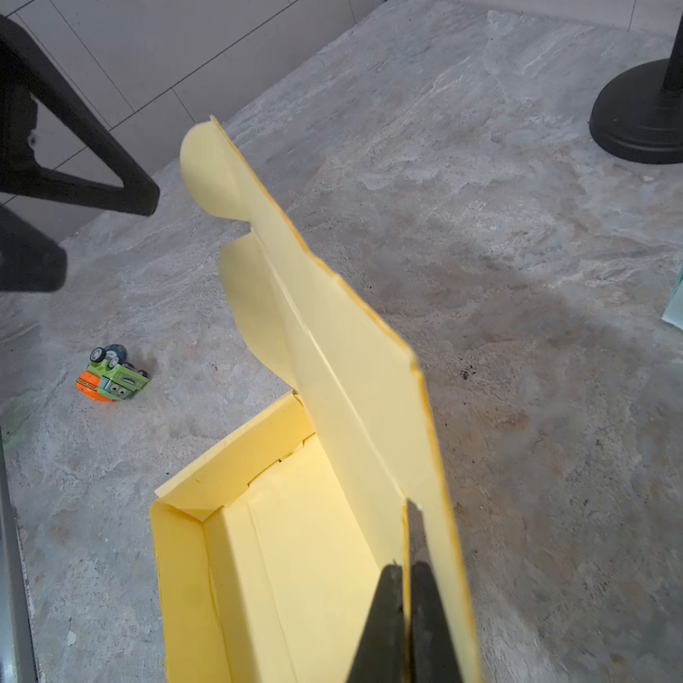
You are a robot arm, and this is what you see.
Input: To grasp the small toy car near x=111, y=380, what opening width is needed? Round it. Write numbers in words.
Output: Four centimetres.
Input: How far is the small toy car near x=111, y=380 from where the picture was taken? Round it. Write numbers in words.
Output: Thirty-two centimetres.
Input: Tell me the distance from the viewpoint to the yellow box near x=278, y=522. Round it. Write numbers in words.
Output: Twenty-five centimetres.
